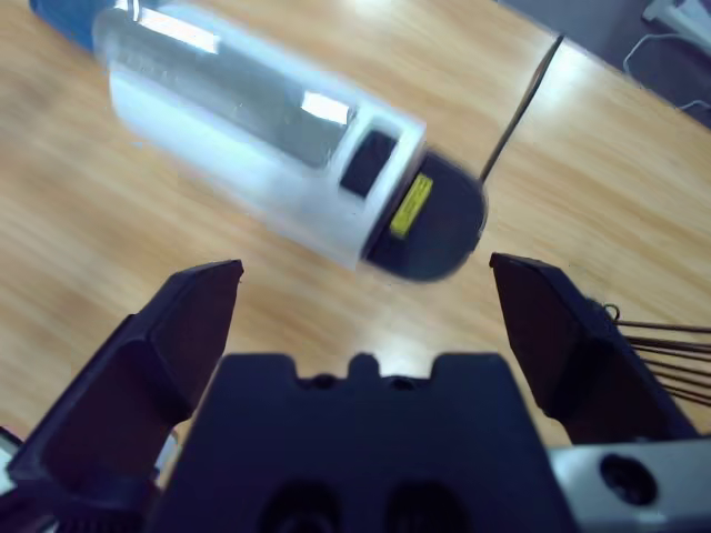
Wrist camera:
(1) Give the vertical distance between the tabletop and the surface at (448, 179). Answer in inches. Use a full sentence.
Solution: Relative to the tabletop, the height of the surface at (448, 179) is 6.6 inches.
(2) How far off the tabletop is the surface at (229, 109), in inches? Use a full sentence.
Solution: The surface at (229, 109) is 8.5 inches above the tabletop.
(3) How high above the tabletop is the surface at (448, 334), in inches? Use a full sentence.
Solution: Relative to the tabletop, the height of the surface at (448, 334) is 0.0 inches.
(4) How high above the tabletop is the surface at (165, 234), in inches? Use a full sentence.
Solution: The surface at (165, 234) is 0.0 inches above the tabletop.
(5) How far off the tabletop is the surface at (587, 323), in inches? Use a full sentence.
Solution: Measured up from the tabletop, the surface at (587, 323) is at 13.2 inches.
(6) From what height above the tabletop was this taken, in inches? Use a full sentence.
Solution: The camera is 16.1 inches above the tabletop.
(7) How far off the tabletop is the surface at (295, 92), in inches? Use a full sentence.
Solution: Measured up from the tabletop, the surface at (295, 92) is at 8.5 inches.
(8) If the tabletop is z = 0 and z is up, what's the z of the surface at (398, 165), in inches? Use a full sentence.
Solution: Measured up from the tabletop, the surface at (398, 165) is at 8.7 inches.
